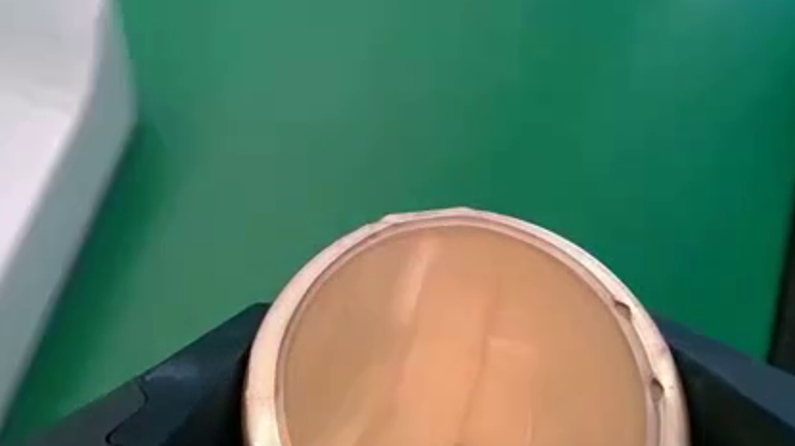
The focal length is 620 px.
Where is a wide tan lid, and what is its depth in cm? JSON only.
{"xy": [468, 418], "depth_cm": 8.7}
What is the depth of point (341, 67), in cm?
26.9
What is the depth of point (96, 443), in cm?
6.0
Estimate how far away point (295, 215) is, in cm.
24.8
